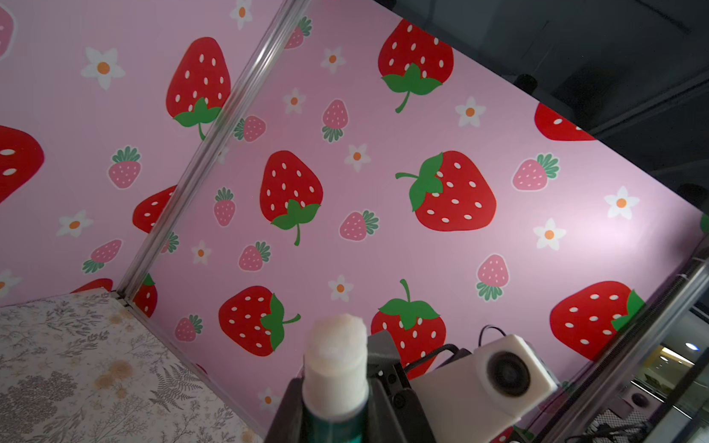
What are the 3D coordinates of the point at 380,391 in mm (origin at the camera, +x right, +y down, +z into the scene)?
(8, 47, 84)

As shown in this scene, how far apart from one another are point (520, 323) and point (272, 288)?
1.833 ft

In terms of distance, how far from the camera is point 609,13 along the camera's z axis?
2.172 metres

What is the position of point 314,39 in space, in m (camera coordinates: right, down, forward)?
(-0.099, -0.410, 0.696)

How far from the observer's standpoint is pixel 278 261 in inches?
27.42

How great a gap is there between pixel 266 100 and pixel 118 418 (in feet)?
2.227

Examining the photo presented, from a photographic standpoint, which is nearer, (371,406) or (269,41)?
(371,406)

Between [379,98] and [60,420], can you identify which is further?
[379,98]

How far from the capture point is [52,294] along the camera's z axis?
58.7 centimetres

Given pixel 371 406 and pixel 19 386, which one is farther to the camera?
pixel 19 386

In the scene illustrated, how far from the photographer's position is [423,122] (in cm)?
64.9

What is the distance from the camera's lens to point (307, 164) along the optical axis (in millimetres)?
690

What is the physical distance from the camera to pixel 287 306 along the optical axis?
690 millimetres

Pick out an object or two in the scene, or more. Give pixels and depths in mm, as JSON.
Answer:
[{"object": "glue stick", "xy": [334, 382], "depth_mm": 66}]

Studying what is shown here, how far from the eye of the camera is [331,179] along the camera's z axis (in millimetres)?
680

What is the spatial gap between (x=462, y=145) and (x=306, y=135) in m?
0.360

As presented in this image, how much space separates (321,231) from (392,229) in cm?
16.6

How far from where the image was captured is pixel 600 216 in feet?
1.946
